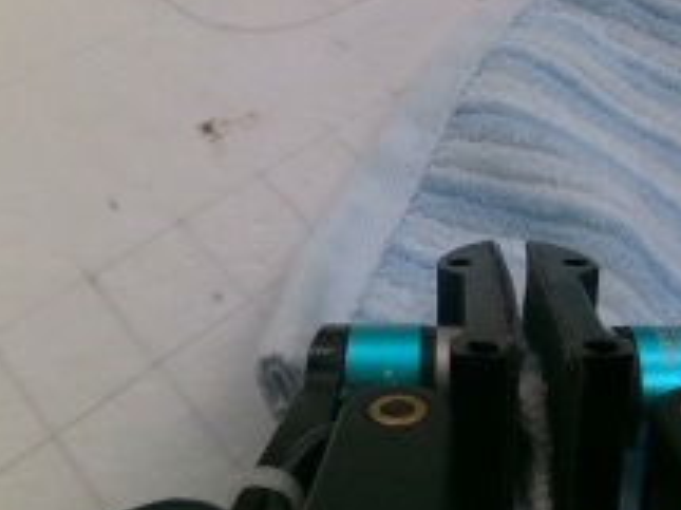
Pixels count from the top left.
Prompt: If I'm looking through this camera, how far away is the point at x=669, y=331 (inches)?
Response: 3.1

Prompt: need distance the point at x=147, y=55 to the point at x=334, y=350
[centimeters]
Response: 11.7

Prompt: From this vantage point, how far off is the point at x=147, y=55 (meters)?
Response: 0.176

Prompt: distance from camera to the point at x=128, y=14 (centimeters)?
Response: 18.4

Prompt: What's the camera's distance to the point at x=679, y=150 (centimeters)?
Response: 14.5

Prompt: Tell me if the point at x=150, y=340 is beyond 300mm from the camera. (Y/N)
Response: N

